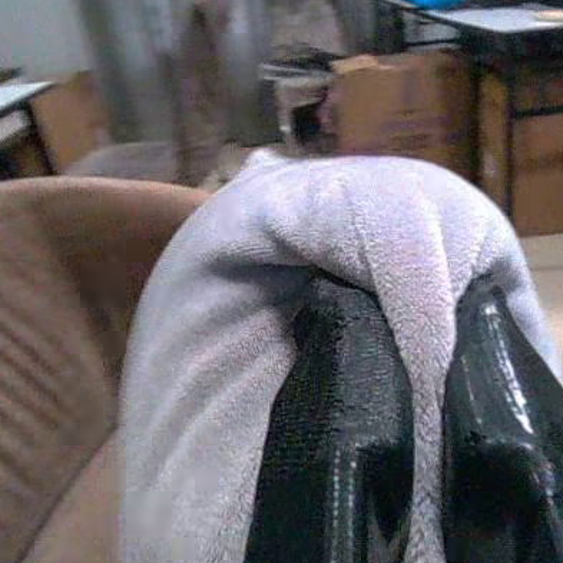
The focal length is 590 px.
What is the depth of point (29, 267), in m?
0.731
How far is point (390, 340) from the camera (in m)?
0.071
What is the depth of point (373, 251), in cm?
8.1
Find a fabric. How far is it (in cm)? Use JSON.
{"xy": [22, 274], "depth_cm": 72.1}
